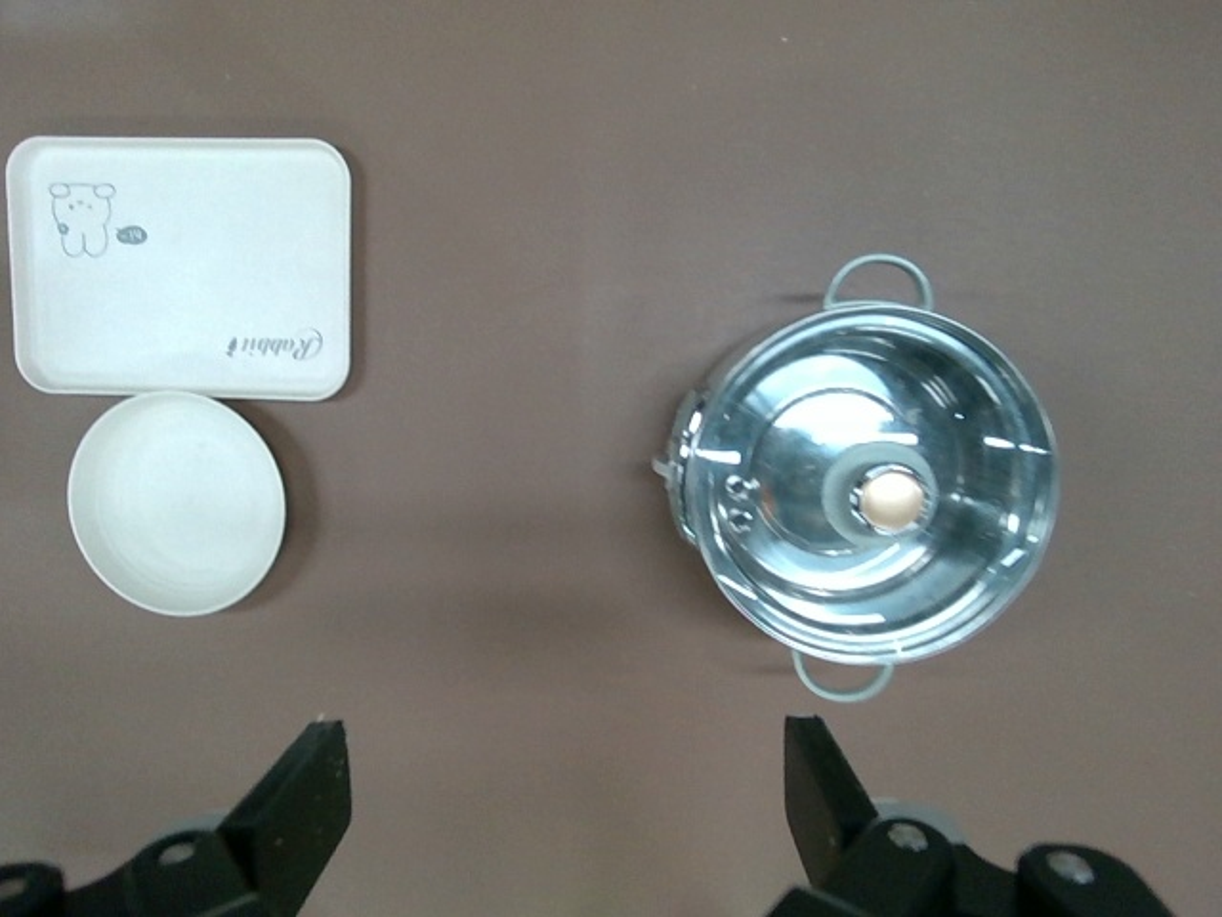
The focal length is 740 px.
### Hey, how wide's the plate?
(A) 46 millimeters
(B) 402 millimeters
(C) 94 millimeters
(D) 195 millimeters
(D)

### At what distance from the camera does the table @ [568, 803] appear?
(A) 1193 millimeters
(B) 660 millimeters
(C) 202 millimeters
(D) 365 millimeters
(B)

